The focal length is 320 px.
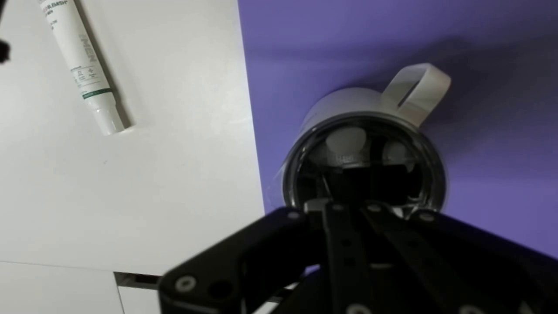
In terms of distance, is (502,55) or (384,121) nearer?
(384,121)

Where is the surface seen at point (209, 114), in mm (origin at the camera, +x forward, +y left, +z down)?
(277, 62, -39)

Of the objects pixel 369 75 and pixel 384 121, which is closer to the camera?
pixel 384 121

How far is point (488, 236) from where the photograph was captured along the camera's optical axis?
0.110 metres

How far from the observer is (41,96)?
299 millimetres

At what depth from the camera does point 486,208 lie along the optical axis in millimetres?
264

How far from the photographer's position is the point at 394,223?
0.378 ft

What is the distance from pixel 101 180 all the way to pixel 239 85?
0.576 ft

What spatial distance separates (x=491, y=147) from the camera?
0.247 m

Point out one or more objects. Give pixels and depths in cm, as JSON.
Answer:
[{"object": "handle", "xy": [418, 90], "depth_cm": 16.5}]

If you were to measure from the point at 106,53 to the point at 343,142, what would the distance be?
0.224m

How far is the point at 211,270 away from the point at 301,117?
190 millimetres

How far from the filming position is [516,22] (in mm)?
217

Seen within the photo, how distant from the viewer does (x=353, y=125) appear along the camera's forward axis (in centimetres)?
16.7

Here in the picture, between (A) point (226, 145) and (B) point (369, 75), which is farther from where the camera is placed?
(A) point (226, 145)

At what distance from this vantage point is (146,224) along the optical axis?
330 millimetres

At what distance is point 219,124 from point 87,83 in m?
0.112

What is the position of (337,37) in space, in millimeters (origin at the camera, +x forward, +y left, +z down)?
(239, -42, -91)
